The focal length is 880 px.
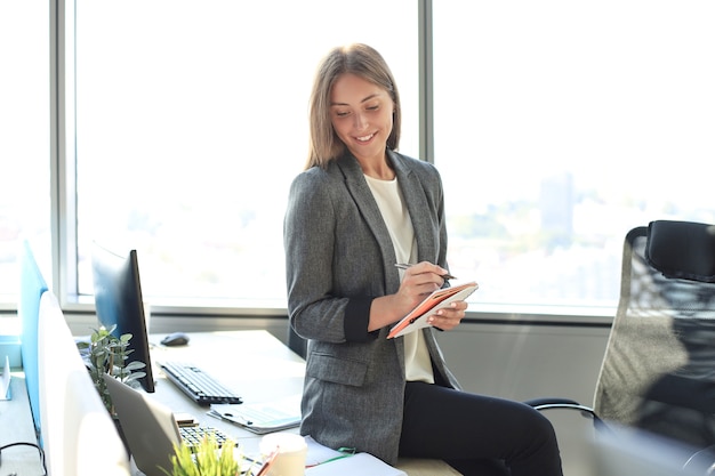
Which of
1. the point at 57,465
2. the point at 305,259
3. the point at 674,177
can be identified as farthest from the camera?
the point at 674,177

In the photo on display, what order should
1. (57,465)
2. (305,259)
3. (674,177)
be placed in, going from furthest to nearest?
1. (674,177)
2. (305,259)
3. (57,465)

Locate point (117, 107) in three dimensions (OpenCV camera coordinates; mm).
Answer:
(-971, -526, 3561)

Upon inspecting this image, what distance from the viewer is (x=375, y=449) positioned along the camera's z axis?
1952mm

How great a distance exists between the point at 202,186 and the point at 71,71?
2.25ft

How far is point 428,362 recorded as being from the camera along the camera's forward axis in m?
2.17

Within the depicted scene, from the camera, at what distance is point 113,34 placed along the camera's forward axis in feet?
11.6

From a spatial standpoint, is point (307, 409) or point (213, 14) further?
point (213, 14)

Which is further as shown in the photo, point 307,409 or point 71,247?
point 71,247

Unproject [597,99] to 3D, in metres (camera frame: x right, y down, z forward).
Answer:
(0.92, -0.53, 3.36)

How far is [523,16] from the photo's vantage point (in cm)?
338

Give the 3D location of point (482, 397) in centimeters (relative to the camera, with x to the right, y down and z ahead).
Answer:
(29, 36, 201)

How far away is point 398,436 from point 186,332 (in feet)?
5.49

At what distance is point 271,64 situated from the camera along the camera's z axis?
11.6ft

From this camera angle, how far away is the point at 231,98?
3.54 m

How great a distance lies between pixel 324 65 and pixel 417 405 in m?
0.84

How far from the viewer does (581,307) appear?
3.41 metres

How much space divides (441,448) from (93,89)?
7.50 ft

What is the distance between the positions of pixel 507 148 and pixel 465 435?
1.70 meters

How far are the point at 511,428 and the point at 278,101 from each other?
6.49 feet

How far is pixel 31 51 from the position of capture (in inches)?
140

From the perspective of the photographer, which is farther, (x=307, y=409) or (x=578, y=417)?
(x=578, y=417)

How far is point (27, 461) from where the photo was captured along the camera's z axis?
1.87m
